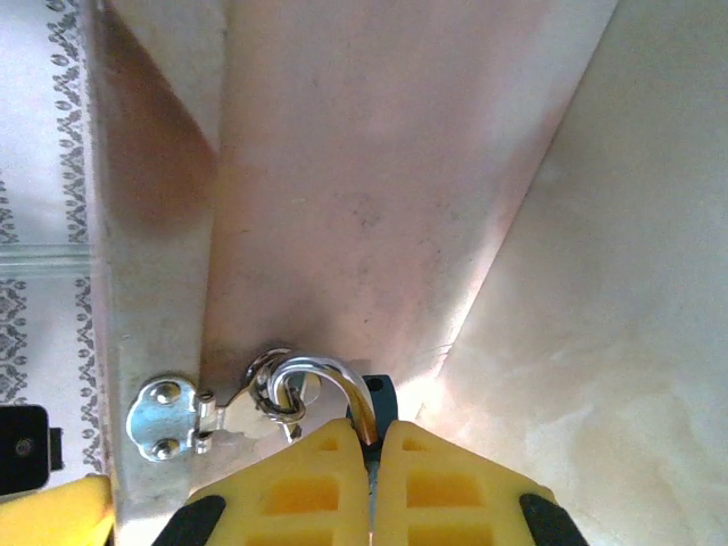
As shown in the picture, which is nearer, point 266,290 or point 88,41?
point 88,41

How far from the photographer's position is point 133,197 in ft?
0.193

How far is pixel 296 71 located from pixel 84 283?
795 millimetres

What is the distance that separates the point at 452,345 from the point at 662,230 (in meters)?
0.062

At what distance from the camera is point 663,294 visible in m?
0.080

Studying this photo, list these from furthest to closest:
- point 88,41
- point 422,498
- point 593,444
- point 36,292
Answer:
point 36,292 → point 593,444 → point 422,498 → point 88,41

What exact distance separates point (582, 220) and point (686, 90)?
1.09 inches

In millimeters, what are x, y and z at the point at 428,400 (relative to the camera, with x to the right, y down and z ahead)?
(20, 38, 138)

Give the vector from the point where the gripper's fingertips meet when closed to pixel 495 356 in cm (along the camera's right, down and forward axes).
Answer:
(3.3, -1.5, 2.1)

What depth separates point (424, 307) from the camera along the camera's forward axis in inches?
4.27

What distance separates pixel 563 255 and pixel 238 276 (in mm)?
68

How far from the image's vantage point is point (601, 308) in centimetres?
9.0

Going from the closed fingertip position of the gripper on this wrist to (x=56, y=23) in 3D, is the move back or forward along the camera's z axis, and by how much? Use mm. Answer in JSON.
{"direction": "forward", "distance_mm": 316}

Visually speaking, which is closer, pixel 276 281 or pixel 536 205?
pixel 276 281

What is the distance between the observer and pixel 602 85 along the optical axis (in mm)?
87

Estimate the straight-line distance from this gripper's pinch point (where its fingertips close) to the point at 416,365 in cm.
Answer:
3.5

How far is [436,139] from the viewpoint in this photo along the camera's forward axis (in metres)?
0.079

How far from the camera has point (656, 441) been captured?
0.082 metres

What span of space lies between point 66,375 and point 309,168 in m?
0.740

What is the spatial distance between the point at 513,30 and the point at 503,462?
9.7 centimetres

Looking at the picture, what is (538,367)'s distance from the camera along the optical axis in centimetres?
10.3

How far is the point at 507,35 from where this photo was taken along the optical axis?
0.073 m

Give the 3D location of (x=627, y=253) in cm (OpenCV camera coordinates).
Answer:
(5.0, -0.5, 8.5)

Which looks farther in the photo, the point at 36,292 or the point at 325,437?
the point at 36,292

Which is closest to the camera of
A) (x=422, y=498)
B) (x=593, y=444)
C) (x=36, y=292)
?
(x=422, y=498)

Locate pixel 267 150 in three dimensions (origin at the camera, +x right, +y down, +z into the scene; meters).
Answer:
(-0.014, -0.018, 0.065)

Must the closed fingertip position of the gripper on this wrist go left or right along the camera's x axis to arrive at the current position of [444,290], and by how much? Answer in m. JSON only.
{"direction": "right", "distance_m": 0.019}
